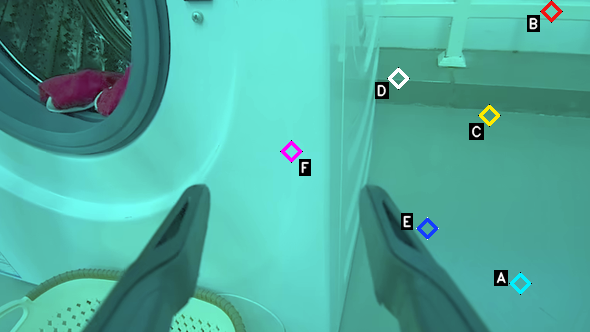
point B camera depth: 1021 millimeters
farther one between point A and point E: point E
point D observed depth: 1093 millimeters
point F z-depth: 302 millimeters
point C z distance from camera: 1028 millimeters
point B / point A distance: 794 millimeters
